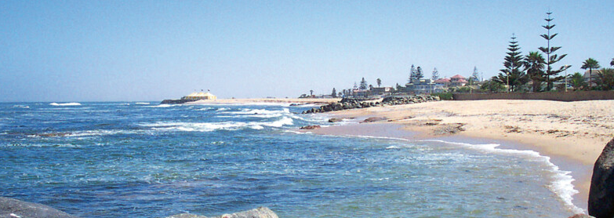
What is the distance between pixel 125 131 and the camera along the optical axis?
25681 millimetres

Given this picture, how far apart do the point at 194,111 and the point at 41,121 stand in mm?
27170

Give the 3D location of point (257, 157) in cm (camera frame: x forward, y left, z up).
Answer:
(1367, 147, -143)

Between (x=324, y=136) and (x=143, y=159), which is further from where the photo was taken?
(x=324, y=136)

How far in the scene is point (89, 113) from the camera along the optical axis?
5672 cm

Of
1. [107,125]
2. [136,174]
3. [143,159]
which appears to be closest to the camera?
[136,174]

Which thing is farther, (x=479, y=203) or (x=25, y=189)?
(x=25, y=189)

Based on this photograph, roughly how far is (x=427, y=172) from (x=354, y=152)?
174 inches

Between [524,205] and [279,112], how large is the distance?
4624cm

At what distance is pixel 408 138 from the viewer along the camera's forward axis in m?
17.8

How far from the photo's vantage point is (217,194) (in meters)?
8.38

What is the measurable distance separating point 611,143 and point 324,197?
14.4 feet

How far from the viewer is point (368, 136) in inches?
763

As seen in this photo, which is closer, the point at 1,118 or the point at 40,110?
the point at 1,118

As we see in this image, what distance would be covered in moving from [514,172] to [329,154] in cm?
561

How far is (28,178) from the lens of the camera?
410 inches

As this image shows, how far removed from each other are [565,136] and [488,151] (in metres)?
3.06

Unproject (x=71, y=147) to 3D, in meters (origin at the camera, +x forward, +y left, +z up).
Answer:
(16.85, 8.69, -1.43)

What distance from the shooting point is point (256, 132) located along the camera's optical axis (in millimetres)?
23833

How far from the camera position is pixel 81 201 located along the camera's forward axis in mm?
7990

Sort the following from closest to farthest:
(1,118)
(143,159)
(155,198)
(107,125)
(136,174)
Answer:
(155,198) < (136,174) < (143,159) < (107,125) < (1,118)

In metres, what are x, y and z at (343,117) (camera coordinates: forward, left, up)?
(35.66, -2.78, -0.64)

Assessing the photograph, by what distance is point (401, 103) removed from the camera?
50.3 meters
